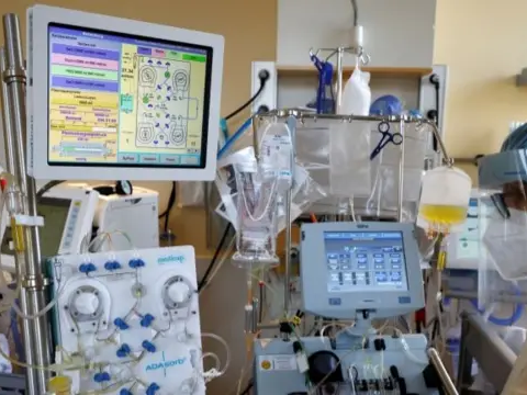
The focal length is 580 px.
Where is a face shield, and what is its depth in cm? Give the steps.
Pixel: (518, 224)
Edges: (516, 295), (520, 150)
Apparent size = sqrt((520 - 516)^2 + (295 - 150)^2) = 145 px
True size ≈ 23.3 cm
Distance from the camera = focal length * true size / apparent size = 580 * 23.3 / 145 = 93.2 cm
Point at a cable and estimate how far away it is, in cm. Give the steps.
Pixel: (214, 258)
Edges: (199, 292), (231, 224)
Apparent size = sqrt((231 - 199)^2 + (292 - 224)^2) = 75 px
True size ≈ 20.3 cm
Distance from the camera = focal length * true size / apparent size = 580 * 20.3 / 75 = 157.0 cm
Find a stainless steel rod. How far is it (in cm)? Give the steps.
Pixel: (338, 81)
Edges: (336, 113), (340, 47)
Apparent size = sqrt((340 - 336)^2 + (113 - 47)^2) = 66 px
True size ≈ 13.7 cm
Distance from the camera = focal length * true size / apparent size = 580 * 13.7 / 66 = 120.4 cm
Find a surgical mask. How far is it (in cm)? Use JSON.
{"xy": [526, 246], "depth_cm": 94.7}
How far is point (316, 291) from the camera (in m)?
1.023
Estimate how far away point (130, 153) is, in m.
0.882
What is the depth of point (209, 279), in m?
1.587
